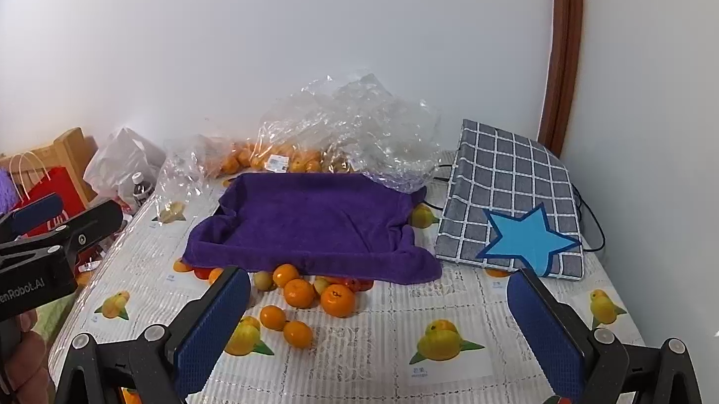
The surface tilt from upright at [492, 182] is 67 degrees.
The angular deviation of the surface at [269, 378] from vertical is 90 degrees.
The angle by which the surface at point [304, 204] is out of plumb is 88 degrees.
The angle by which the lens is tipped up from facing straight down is 53 degrees.
